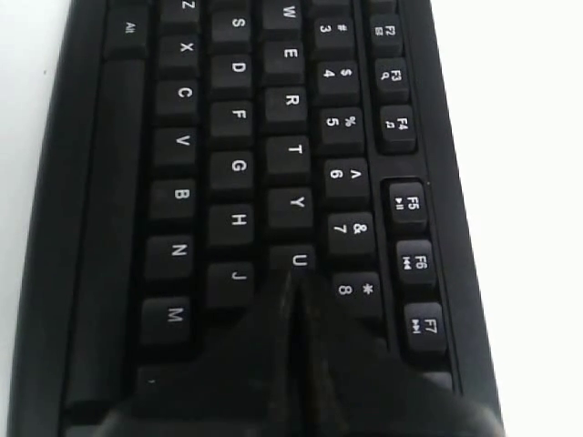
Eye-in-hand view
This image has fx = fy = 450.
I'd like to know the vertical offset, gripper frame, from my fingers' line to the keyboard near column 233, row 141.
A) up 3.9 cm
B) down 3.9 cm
A
